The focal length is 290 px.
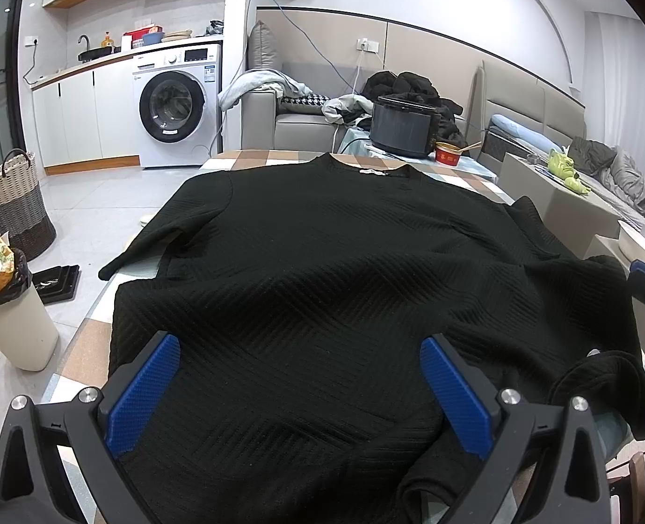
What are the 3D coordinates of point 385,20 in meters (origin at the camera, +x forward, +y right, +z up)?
(1.898, 0.638, 2.159)

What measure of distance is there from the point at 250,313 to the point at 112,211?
1733 millimetres

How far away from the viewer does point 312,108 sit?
180.2 centimetres

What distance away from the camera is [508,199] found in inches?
26.59

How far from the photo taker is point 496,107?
2.406 metres

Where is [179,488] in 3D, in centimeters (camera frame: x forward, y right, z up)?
(12.8, -8.8, -14.9)

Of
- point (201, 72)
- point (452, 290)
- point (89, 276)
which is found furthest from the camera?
point (201, 72)

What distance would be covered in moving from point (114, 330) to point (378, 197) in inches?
18.22

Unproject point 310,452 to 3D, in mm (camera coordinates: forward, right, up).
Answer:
(170, -5, -133)

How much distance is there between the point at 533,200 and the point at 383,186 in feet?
2.513

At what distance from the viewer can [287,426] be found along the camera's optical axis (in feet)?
0.603

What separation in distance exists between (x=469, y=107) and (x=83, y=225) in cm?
354.1

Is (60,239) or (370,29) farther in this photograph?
(370,29)

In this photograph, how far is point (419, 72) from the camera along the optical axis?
7.404 ft

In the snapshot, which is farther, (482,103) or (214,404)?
(482,103)

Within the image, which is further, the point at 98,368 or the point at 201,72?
the point at 201,72

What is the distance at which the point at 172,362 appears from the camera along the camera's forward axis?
0.101 meters

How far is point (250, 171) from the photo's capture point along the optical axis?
1.833 feet

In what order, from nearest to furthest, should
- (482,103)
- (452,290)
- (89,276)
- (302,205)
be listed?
(452,290)
(302,205)
(89,276)
(482,103)

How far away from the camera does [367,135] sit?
1493 millimetres

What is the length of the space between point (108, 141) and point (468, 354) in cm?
277.1

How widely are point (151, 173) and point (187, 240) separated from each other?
2.080m

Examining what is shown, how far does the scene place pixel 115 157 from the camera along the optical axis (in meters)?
1.943
